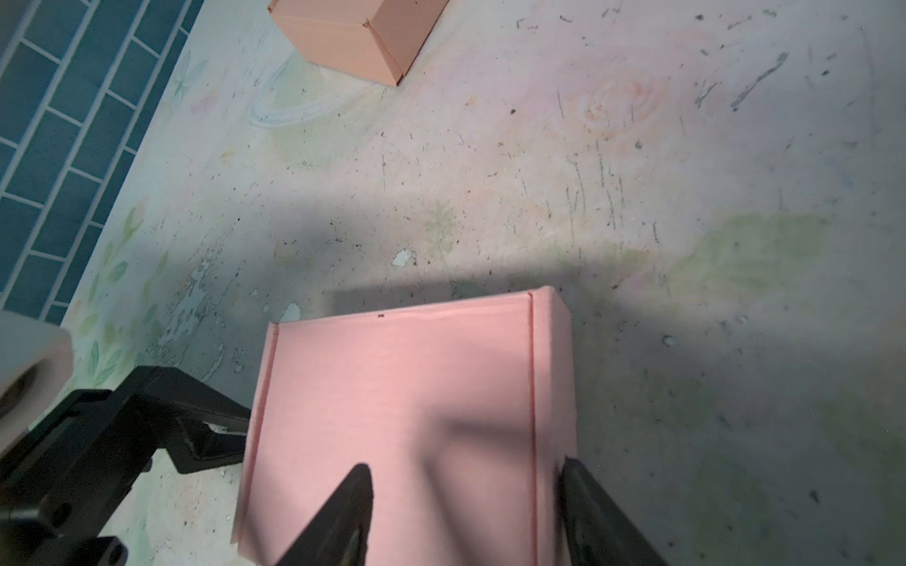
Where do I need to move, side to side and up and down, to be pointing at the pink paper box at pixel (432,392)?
You'd go 0.3 inches left and 0.3 inches up.
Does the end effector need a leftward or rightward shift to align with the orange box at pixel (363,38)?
Left, judging by the image.
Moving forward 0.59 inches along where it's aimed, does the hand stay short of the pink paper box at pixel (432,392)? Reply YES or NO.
YES
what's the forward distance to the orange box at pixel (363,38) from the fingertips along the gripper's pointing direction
Still 8.3 inches.
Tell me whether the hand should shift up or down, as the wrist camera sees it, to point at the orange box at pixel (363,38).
Direction: up.
